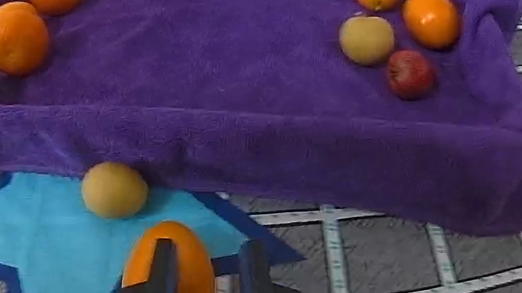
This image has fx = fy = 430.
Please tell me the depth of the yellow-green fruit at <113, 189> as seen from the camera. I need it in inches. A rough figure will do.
approx. 6 inches
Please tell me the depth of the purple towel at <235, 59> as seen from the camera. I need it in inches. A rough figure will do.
approx. 9 inches
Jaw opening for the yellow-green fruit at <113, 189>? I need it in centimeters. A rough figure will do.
approx. 3 centimeters
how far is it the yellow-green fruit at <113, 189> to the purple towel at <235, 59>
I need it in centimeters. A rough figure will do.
approx. 10 centimeters
